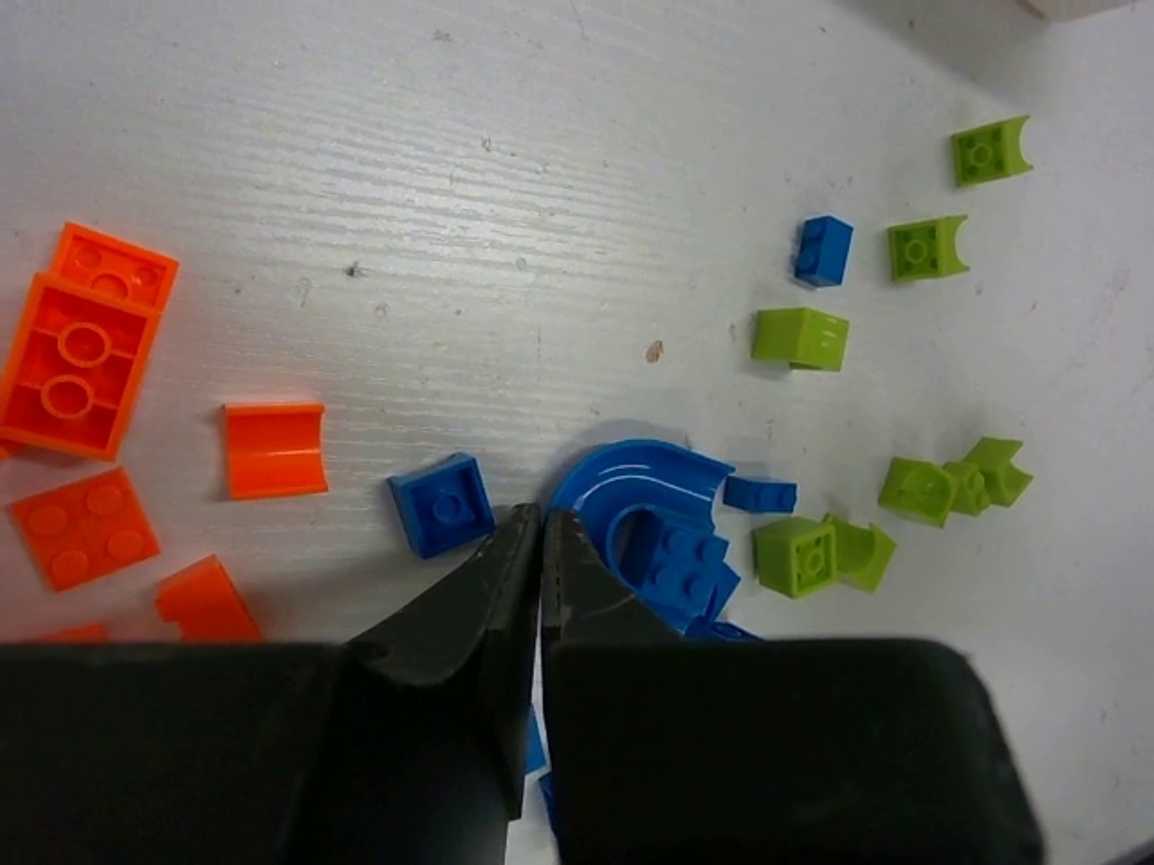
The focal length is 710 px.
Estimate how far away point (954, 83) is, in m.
0.209
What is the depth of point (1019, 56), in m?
0.223
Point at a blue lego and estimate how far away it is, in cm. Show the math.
Location: (442, 503)
Edge pixels: (402, 520), (483, 490)
Size in the image = sqrt((483 - 402)^2 + (520 - 490)^2) = 86 px
Actual size: about 1.7 cm
Depth = focal length * actual size / size in the image = 710 * 1.7 / 86 = 14.0 cm
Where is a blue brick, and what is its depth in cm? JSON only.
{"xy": [747, 494], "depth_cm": 17.6}
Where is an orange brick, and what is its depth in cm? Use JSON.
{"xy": [199, 599], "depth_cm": 11.9}
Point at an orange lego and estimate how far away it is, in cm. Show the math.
Location: (85, 530)
Edge pixels: (67, 485), (103, 576)
Size in the image = sqrt((103 - 67)^2 + (576 - 485)^2) = 98 px
Actual size: about 1.6 cm
Depth = focal length * actual size / size in the image = 710 * 1.6 / 98 = 11.6 cm
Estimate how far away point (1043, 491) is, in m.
0.260
